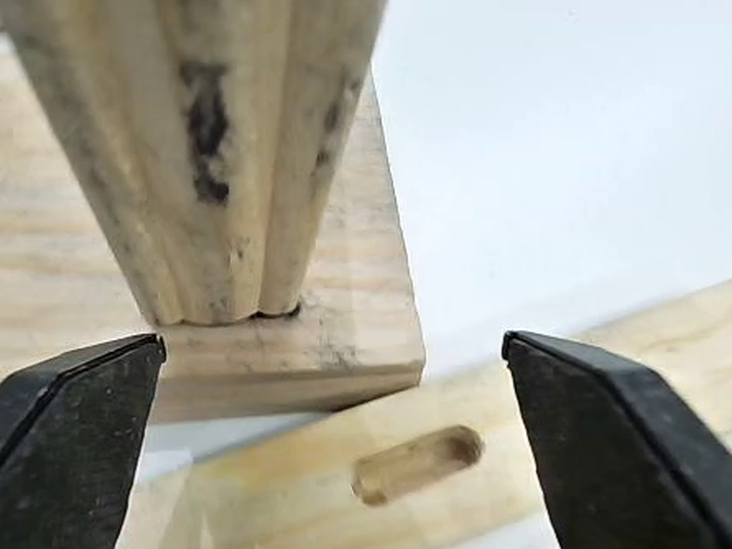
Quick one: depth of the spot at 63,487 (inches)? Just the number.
2.5
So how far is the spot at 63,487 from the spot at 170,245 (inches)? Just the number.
1.7
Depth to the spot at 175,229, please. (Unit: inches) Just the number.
3.3
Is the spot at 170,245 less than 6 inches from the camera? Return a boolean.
True
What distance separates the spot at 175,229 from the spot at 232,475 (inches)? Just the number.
2.4
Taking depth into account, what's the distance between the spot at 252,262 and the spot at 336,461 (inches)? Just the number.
2.0
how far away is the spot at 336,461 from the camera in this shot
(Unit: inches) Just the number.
4.5
